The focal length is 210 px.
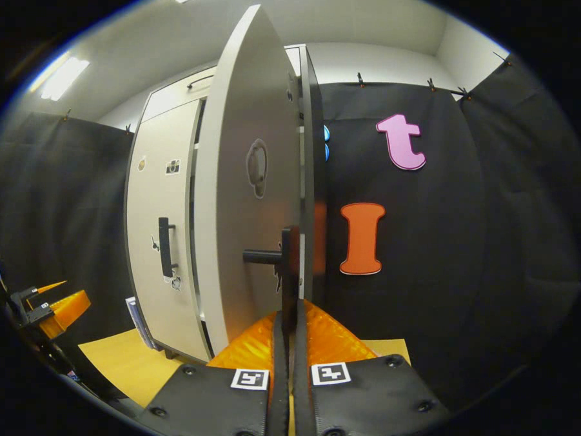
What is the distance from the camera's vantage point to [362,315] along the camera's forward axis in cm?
75.9

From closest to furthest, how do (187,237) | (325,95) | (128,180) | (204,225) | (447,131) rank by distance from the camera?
(204,225)
(187,237)
(128,180)
(447,131)
(325,95)

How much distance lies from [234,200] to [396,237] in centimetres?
74.2

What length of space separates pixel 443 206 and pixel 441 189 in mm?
73

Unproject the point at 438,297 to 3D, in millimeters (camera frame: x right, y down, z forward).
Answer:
(602, 357, 615)

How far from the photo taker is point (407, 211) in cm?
69.5

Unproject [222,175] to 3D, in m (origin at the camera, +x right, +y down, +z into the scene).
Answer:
(-0.037, -0.026, 0.107)

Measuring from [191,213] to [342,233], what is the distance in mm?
566

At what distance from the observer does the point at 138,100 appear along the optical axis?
4.227ft

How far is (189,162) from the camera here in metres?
0.403

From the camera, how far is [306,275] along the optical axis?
1.120 ft

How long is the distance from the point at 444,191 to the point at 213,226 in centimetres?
83.2

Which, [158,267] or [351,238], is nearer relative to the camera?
[158,267]

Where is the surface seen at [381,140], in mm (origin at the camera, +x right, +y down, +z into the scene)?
(363, -352, 714)

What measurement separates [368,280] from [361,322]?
0.751ft

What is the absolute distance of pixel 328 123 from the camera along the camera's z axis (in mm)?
778

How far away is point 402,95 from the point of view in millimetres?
668

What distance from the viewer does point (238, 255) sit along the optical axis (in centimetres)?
12.7

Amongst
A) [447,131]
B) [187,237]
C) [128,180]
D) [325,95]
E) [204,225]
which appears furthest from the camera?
[325,95]

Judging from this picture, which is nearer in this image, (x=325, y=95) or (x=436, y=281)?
(x=436, y=281)

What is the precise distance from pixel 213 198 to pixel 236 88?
0.295ft

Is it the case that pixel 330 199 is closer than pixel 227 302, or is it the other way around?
pixel 227 302

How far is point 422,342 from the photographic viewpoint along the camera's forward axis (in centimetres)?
61.5
